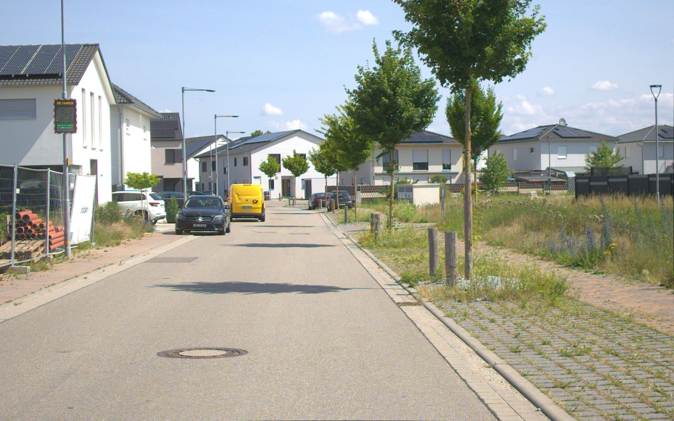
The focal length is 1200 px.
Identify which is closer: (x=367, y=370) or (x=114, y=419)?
(x=114, y=419)

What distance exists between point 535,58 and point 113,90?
1411 inches

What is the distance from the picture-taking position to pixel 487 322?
13714mm

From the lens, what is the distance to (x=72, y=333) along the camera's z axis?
12.9m

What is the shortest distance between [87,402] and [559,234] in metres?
20.7

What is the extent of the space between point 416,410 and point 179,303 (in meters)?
8.54

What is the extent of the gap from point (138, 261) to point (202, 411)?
18.2 metres

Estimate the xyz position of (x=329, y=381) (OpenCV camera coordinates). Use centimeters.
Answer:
(-5, 141, 969)

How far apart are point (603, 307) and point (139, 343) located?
5.89 metres

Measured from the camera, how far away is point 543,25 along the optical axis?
18091mm

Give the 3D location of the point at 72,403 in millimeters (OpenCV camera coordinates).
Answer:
(-1877, 1404, 8609)

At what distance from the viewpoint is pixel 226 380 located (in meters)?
9.72

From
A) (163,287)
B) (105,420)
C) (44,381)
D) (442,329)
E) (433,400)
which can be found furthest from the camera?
(163,287)

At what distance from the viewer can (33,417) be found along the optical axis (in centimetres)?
811

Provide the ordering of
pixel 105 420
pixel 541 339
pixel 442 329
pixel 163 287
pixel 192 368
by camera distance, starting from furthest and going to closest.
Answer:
pixel 163 287, pixel 442 329, pixel 541 339, pixel 192 368, pixel 105 420

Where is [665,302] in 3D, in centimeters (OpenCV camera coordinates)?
(411, 119, 1494)

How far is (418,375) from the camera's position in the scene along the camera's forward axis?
10.1 metres

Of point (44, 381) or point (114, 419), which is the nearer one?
point (114, 419)

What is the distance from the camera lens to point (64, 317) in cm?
1459

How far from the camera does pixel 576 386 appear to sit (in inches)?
363

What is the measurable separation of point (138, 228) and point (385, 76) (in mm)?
10353

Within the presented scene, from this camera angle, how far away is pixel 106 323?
13828 mm

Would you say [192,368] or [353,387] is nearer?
[353,387]
